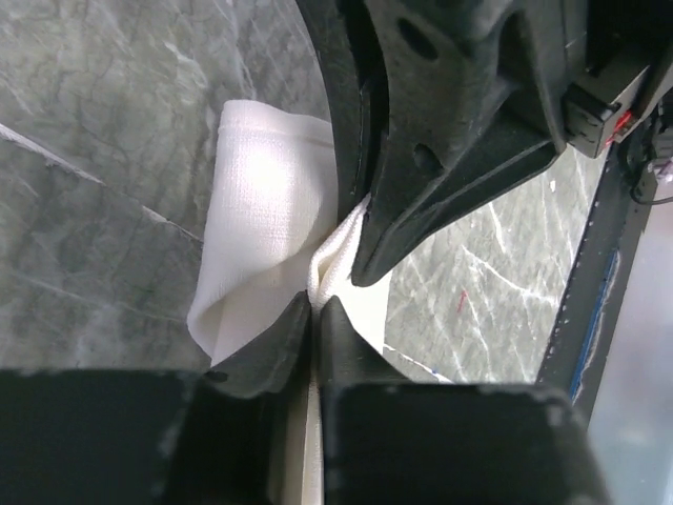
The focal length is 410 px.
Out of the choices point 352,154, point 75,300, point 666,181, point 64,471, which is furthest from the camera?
point 666,181

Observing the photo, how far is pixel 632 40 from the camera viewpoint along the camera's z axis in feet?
0.245

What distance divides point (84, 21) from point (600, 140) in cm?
15.1

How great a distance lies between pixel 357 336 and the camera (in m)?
0.102

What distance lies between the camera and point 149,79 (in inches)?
5.49

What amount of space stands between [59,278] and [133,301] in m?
0.023

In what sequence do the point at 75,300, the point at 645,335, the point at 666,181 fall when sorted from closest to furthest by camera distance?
the point at 75,300, the point at 666,181, the point at 645,335

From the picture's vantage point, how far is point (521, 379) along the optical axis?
1.032 ft

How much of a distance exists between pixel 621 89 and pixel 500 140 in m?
0.034

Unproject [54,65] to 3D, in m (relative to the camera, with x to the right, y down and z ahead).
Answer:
(-0.085, -0.057, 0.123)

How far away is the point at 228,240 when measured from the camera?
0.137 m

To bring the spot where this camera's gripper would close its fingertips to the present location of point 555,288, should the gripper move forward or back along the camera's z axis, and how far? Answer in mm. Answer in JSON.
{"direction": "forward", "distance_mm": 188}

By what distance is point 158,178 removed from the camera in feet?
0.472

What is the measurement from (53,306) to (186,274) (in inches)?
1.68

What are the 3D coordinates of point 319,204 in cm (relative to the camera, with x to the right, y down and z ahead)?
(-0.5, -1.7, 14.2)

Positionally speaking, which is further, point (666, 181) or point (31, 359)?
point (666, 181)

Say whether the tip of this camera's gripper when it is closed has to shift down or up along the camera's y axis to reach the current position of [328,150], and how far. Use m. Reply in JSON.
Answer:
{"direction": "up", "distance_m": 0.055}

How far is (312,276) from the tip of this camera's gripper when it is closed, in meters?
0.024

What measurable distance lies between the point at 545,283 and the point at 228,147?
0.924 feet

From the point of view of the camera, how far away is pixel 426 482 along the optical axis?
2.9 centimetres

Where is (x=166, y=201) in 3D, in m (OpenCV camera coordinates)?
(-0.060, -0.019, 0.146)

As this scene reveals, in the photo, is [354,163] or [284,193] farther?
[284,193]

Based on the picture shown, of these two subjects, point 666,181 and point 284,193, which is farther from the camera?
point 666,181

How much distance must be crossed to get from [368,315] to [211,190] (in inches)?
3.09

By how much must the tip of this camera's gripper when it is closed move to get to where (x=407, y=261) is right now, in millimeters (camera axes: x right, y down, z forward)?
(45, -14, 76)

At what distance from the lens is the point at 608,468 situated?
1.450ft

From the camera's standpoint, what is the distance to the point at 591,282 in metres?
0.375
